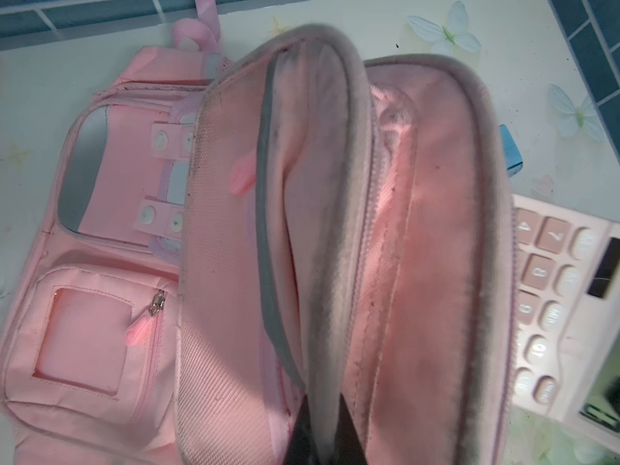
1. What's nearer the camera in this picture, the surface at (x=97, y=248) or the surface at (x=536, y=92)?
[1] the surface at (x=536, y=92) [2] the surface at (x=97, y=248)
2
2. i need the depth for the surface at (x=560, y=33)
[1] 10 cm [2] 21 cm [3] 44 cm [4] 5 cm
3
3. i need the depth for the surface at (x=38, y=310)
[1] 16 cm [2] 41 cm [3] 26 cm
3
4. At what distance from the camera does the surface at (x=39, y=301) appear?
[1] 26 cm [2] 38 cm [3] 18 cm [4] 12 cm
1
